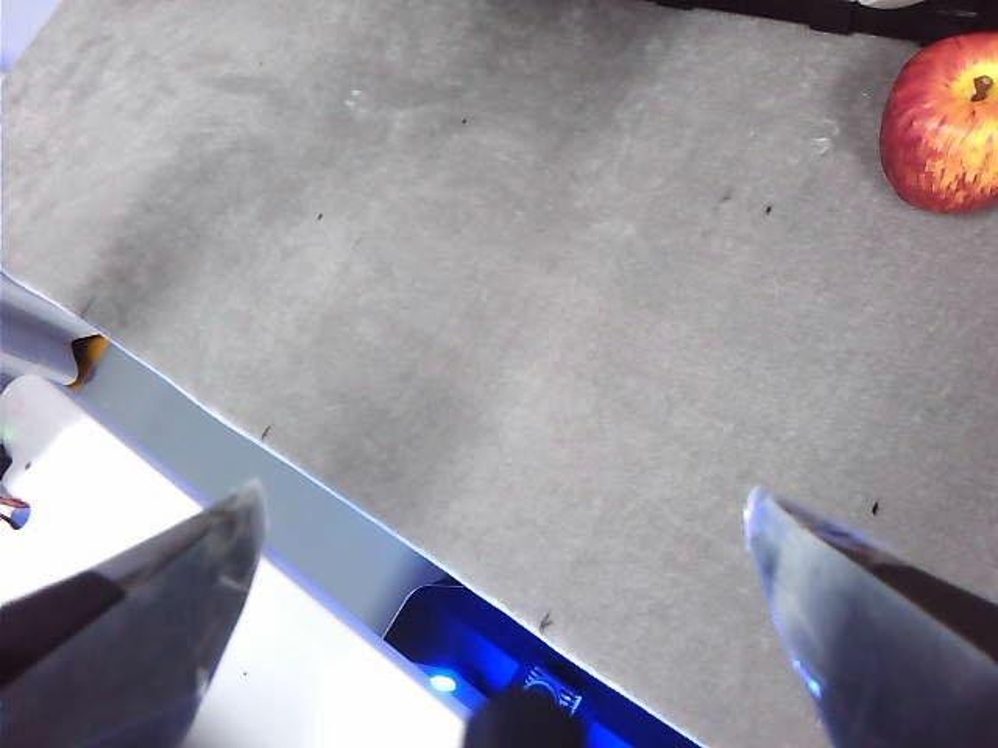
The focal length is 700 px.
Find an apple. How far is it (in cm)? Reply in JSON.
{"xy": [941, 112], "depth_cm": 30.5}
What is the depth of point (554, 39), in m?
0.48
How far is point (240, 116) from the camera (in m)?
0.57
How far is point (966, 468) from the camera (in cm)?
31.1
